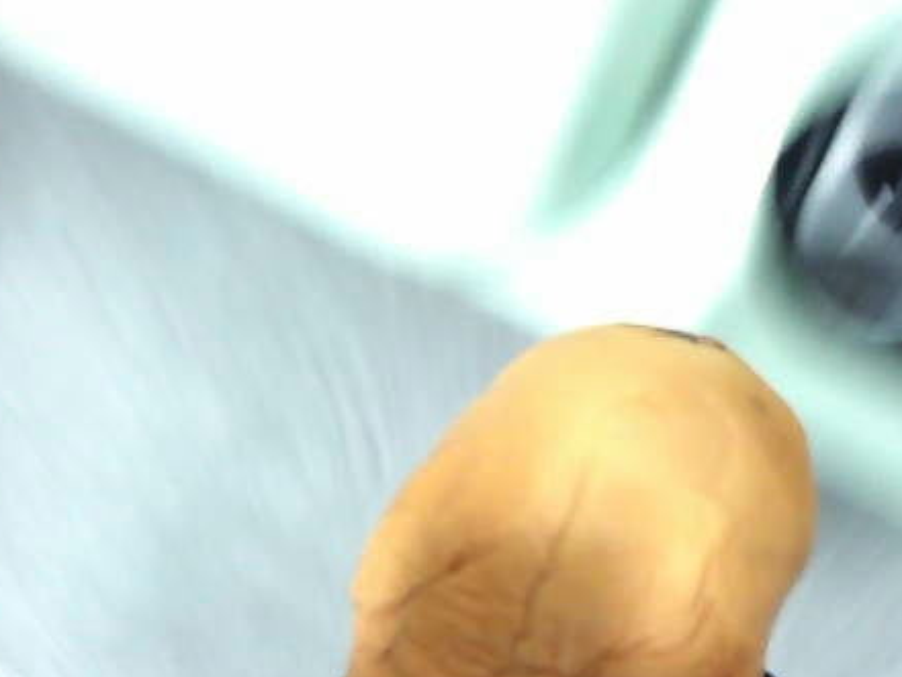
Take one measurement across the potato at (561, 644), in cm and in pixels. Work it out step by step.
Real size ≈ 4.2 cm
Opposite edges: (352, 644), (765, 644)
Size in pixels = 765 - 352 = 413 px
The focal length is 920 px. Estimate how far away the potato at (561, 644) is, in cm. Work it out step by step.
Depth = focal length * real size / size in pixels = 920 * 4.2 / 413 = 9.4 cm
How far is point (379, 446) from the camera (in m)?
0.258
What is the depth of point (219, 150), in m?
0.255
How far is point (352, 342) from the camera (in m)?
0.254
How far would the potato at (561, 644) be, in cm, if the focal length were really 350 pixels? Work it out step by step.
Depth = focal length * real size / size in pixels = 350 * 4.2 / 413 = 3.6 cm
